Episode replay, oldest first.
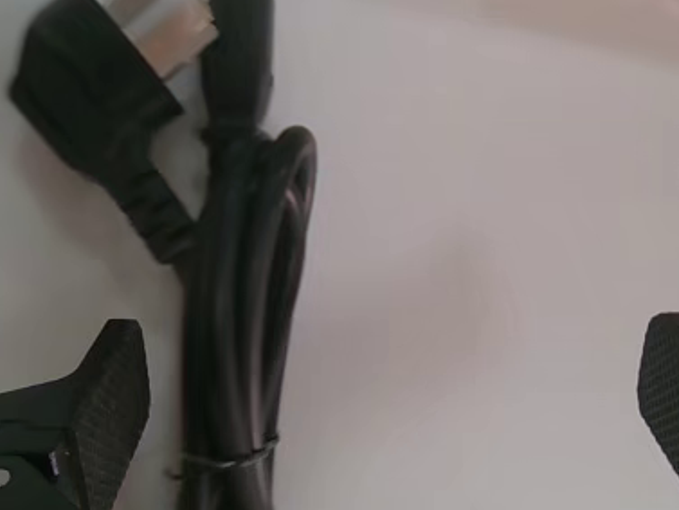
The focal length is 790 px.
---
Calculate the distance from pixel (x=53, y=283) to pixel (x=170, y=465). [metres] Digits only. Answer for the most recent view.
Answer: 0.050
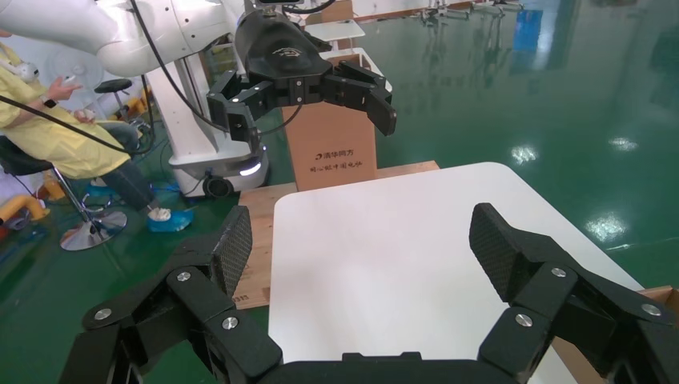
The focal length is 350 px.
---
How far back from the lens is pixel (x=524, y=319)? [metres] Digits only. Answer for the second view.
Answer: 0.080
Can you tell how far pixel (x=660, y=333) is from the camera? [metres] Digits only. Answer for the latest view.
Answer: 0.079
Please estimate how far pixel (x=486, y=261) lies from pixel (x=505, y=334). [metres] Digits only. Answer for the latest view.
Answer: 0.065
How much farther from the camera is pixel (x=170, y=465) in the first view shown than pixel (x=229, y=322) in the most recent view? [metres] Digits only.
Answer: 0.103
